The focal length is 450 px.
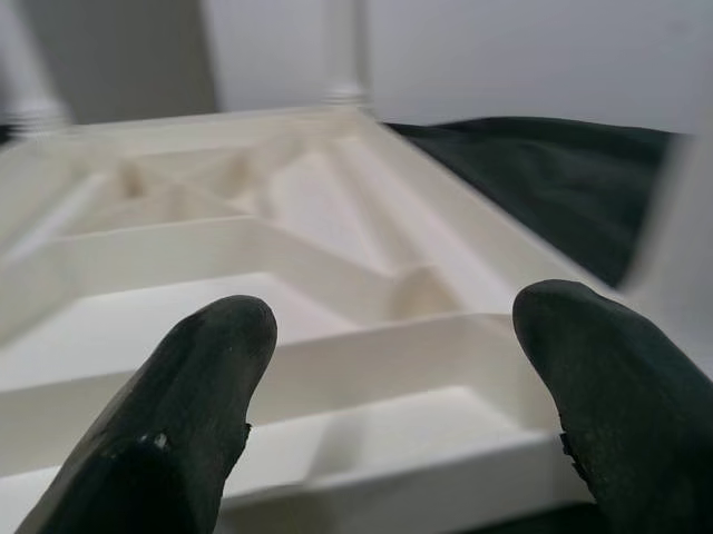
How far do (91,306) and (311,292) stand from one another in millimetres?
106

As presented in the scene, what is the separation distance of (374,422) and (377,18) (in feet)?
1.348

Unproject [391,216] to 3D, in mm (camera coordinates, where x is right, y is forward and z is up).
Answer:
(21, 271, 27)

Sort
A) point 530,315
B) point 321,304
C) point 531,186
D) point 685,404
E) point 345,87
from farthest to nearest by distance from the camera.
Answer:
point 345,87
point 531,186
point 321,304
point 530,315
point 685,404

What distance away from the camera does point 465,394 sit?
0.159 m

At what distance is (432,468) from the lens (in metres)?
0.102

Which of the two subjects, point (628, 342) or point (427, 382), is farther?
point (427, 382)

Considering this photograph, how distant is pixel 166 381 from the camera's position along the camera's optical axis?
0.064 metres

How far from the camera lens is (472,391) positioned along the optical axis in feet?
0.520

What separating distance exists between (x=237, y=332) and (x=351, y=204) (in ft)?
0.755

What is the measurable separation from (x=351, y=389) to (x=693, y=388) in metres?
0.106

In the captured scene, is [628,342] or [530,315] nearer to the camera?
[628,342]

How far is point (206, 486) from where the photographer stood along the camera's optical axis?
0.067 metres

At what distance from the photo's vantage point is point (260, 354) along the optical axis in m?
0.093

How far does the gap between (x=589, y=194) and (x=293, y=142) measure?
25.9 cm

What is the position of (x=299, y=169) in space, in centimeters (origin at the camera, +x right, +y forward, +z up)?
(-4.9, 38.0, 7.7)

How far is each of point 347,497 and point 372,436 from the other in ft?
0.144

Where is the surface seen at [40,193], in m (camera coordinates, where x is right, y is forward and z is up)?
(-0.230, 0.325, 0.050)

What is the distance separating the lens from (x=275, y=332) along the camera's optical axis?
0.104 metres

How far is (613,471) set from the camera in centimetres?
6.9

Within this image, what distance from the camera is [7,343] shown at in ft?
0.608

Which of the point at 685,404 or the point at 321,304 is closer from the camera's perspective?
the point at 685,404

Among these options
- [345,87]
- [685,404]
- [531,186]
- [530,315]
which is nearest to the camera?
[685,404]
